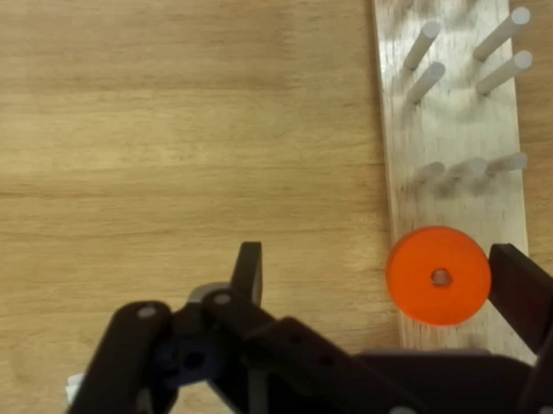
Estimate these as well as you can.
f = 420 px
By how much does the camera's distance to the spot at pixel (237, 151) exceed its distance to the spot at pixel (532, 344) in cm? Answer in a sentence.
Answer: The depth gap between the spot at pixel (532, 344) and the farther spot at pixel (237, 151) is 7.1 centimeters.
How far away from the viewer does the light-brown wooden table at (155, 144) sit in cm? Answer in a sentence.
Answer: The range from the camera to the light-brown wooden table at (155, 144) is 20.1 centimeters.
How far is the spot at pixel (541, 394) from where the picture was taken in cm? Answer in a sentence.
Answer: Along the camera's viewing axis, the spot at pixel (541, 394) is 7.1 centimeters out.
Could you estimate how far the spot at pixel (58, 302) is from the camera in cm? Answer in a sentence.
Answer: From the lens, the spot at pixel (58, 302) is about 21.1 centimeters away.
